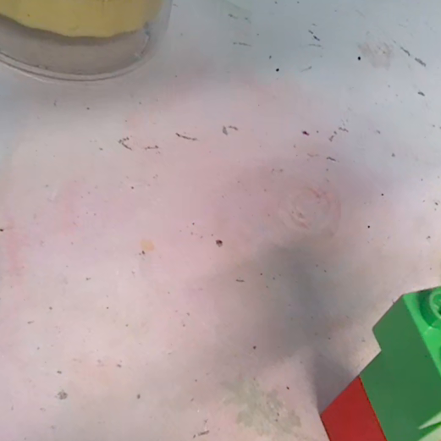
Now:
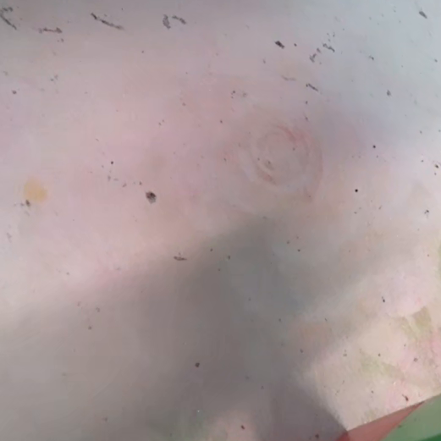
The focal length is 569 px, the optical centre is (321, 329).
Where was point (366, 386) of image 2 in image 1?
hidden
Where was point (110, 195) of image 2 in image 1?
[193, 244]
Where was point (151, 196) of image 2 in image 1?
[219, 242]
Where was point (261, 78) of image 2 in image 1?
[291, 157]
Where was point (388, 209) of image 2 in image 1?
[394, 238]
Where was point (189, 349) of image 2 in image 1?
[248, 337]
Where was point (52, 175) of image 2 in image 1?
[157, 234]
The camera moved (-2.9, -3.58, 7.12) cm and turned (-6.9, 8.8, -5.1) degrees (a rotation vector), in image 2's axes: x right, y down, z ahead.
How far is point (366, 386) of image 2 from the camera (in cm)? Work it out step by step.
Same point in image 1: hidden, so can't triangulate
Estimated depth ~ 19.8 cm
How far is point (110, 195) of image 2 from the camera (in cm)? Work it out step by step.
Same point in image 1: (193, 244)
Lens distortion: small, but non-square pixels can throw off triangulation
Estimated depth ~ 16.8 cm
